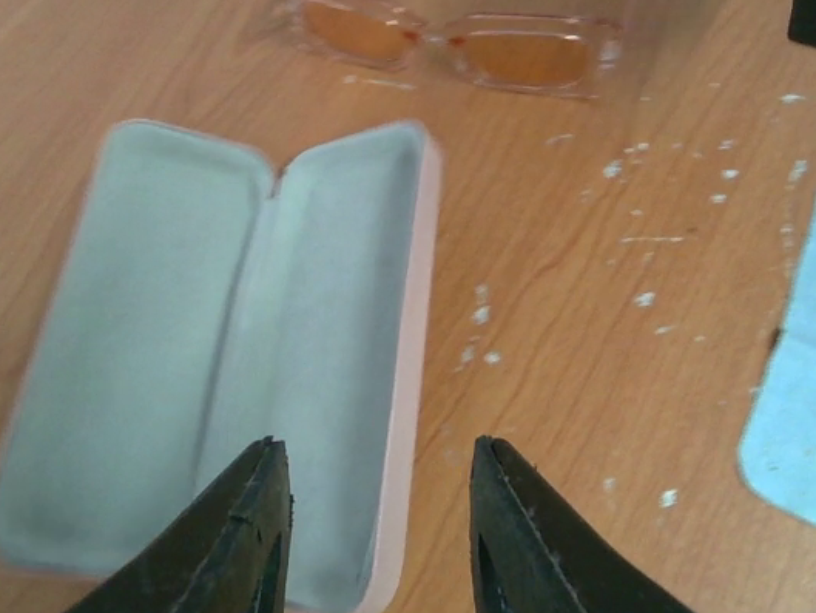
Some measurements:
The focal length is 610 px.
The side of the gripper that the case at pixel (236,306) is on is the left.
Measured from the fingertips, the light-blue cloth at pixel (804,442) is 17.1 centimetres away.
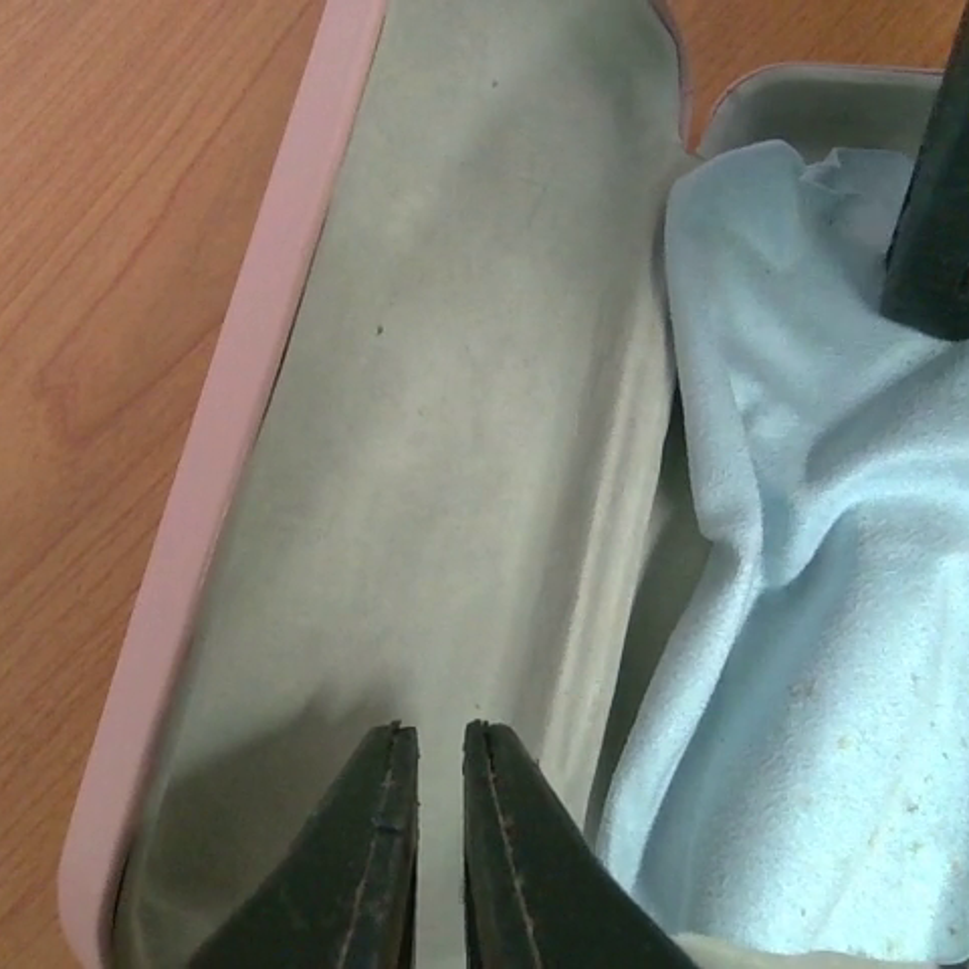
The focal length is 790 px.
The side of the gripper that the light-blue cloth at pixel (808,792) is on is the right.
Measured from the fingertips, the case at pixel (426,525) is 5.1 centimetres away.
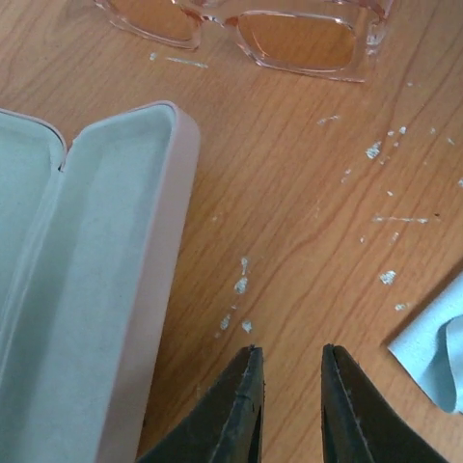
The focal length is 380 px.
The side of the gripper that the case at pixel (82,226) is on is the left.
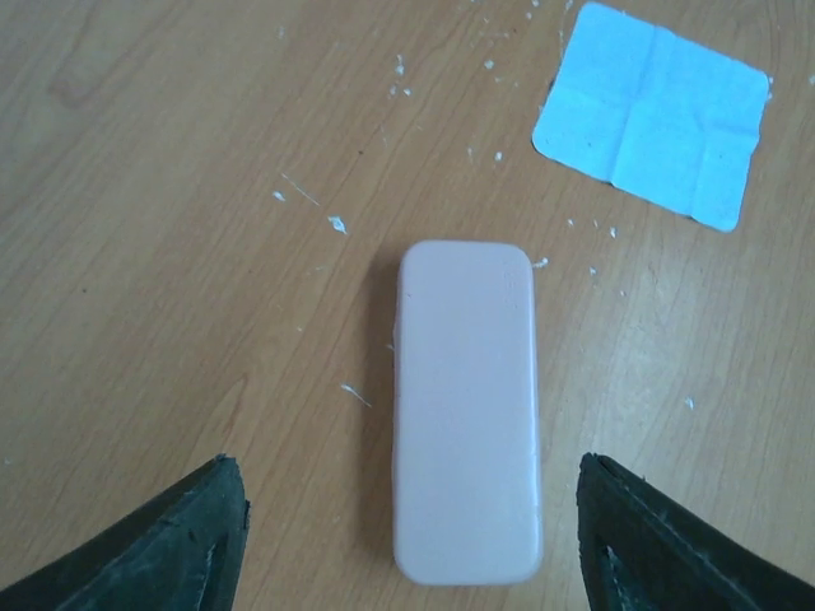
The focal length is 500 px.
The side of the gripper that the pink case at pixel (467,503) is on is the right.
